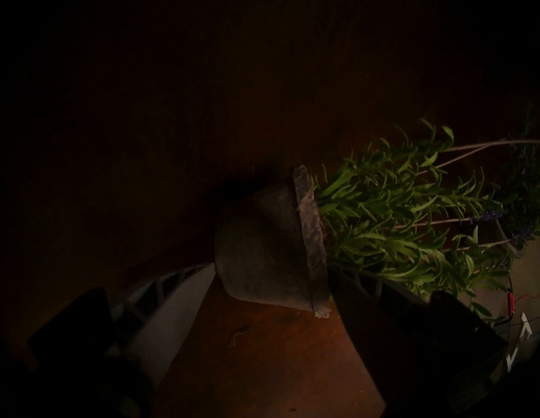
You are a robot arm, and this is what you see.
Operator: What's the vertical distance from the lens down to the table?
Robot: 173 mm.
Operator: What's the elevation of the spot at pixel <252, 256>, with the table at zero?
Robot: 66 mm.
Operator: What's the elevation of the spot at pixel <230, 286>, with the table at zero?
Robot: 47 mm.
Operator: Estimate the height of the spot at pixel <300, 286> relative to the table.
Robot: 70 mm.
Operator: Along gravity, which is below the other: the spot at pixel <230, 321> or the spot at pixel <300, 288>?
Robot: The spot at pixel <230, 321>.
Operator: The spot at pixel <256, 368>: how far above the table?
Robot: 0 mm.
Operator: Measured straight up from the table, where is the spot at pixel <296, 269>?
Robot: 75 mm.
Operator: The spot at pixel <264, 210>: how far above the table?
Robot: 77 mm.
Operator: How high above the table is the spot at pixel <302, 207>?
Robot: 91 mm.
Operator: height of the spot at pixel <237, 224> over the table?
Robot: 67 mm.
